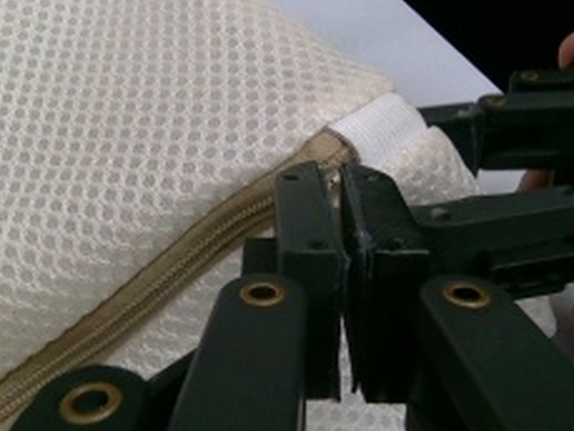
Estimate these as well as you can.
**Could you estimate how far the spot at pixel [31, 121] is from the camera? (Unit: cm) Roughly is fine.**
15 cm.

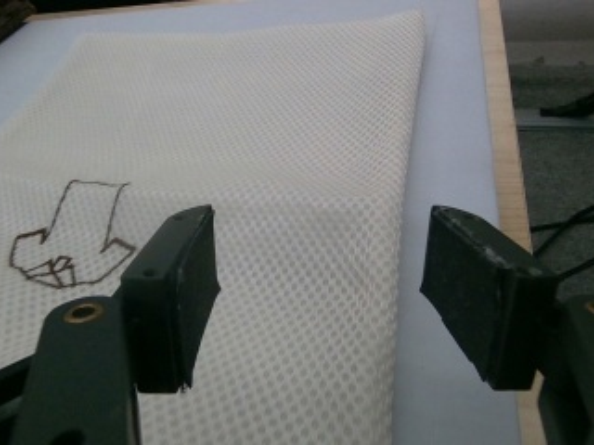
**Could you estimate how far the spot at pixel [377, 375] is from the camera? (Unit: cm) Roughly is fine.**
13 cm.

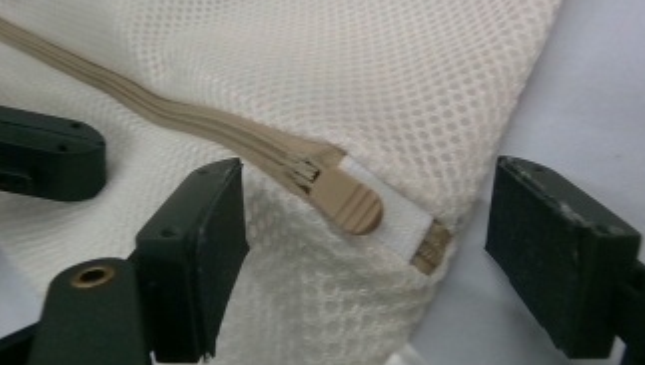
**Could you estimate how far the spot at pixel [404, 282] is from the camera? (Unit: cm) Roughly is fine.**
9 cm.

